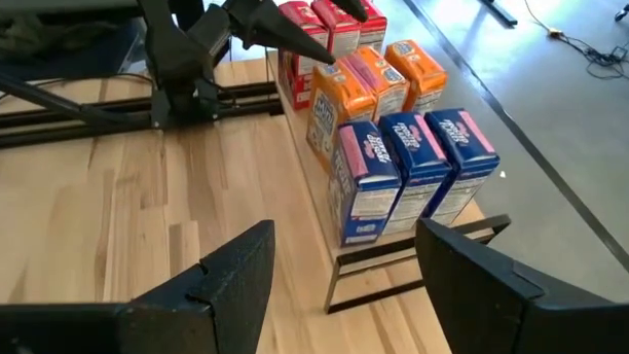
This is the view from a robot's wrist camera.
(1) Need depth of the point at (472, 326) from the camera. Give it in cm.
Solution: 7.4 cm
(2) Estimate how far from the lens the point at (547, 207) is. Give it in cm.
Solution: 167.1 cm
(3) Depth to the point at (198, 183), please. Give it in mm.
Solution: 581 mm
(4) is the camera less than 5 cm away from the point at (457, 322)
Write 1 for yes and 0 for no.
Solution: 0
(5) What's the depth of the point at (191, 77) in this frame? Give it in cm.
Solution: 60.6 cm
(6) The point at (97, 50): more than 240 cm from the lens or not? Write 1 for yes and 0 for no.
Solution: 0
